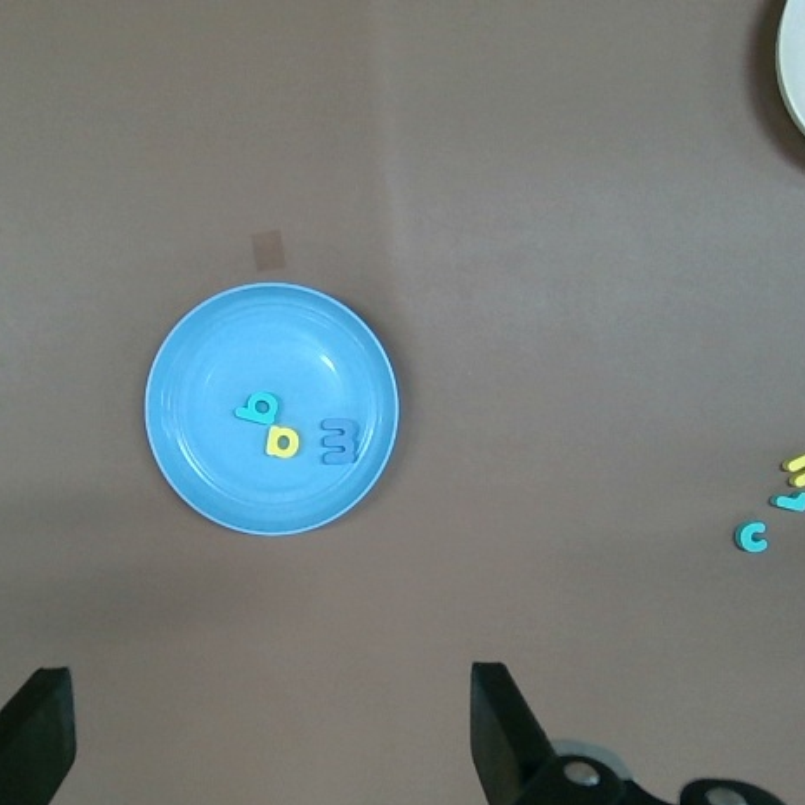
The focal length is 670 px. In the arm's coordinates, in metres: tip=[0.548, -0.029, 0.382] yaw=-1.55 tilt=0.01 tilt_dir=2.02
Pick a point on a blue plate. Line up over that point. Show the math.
Blue plate: at (271, 389)
Spot straight below the gripper: (309, 457)
Offset right in the picture ≈ -0.029 m
Offset up in the picture ≈ 0.056 m
Picture right, in the arm's axes = (cos(yaw), sin(yaw)) = (cos(-1.55), sin(-1.55)) = (0.021, -1.000)
Picture up, in the arm's axes = (-sin(yaw), cos(yaw)) = (1.000, 0.021)
Move = offset right * picture right + offset up * picture up = -0.029 * (0.021, -1.000) + 0.056 * (1.000, 0.021) = (0.055, 0.030) m
Goal = tip + move = (0.548, -0.029) + (0.055, 0.030) = (0.603, 0.001) m
Distance to move = sqrt(0.055^2 + 0.030^2) = 0.063 m
Already lined up (within 0.02 m)? 0.063 >= 0.02, so no
